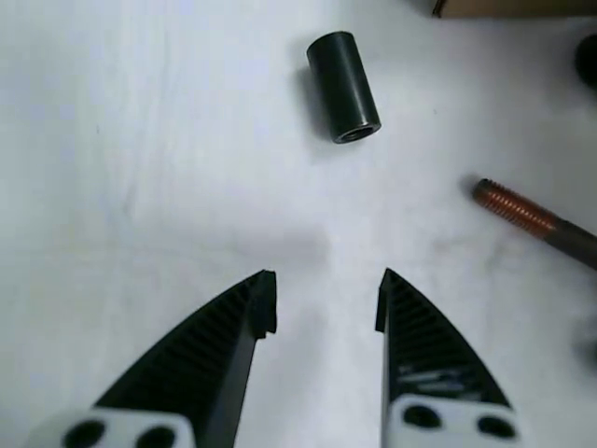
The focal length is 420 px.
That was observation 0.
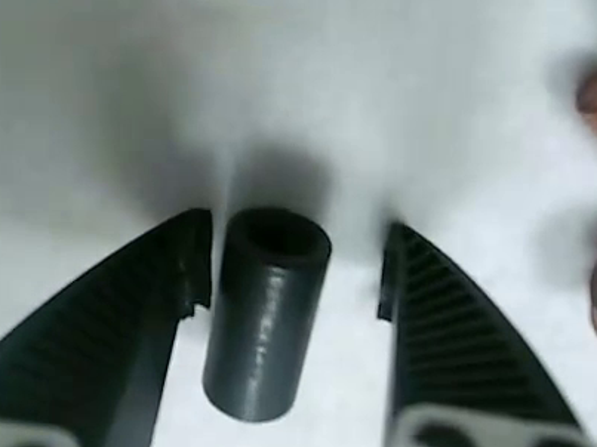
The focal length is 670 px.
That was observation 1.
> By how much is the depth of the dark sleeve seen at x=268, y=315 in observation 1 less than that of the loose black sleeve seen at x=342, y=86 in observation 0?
3.0 cm
